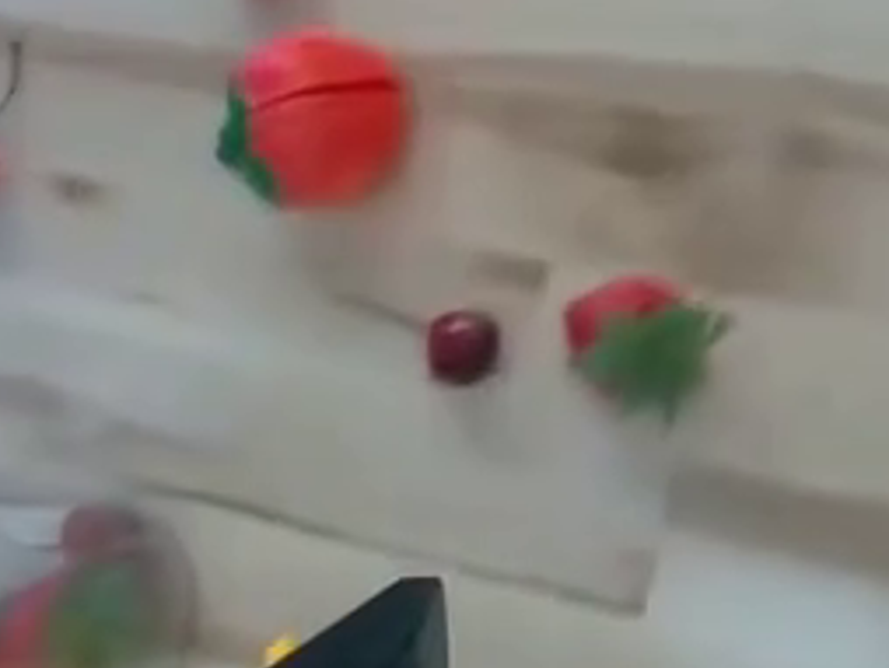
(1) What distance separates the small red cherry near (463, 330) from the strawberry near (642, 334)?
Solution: 2.1 inches
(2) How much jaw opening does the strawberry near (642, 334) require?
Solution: 1.5 inches
